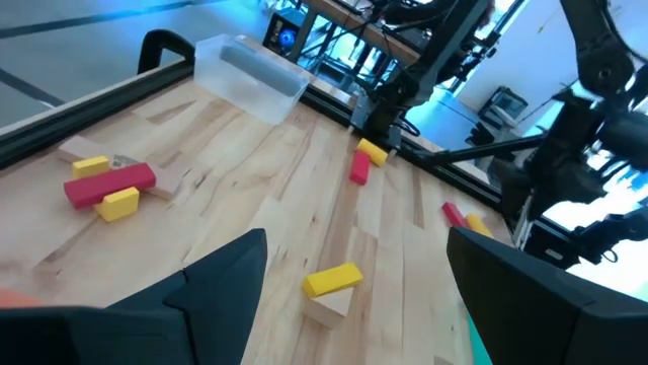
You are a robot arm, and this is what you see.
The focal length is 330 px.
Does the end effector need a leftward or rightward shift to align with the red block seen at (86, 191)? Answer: left
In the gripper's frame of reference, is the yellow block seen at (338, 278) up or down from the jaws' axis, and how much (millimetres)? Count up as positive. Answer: -177
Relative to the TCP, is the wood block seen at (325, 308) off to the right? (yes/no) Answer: No.
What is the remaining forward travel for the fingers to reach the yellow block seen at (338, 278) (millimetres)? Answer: 227
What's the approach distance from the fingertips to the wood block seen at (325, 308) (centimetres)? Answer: 17.4
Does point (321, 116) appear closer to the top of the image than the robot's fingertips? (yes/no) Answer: Yes.
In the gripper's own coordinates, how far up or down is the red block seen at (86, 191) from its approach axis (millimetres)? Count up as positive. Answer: -54
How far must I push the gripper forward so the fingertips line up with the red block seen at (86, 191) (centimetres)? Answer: 18.9
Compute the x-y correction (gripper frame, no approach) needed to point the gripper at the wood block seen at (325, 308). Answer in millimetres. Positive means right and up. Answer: [-13, -175]
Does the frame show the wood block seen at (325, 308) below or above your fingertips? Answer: Below.
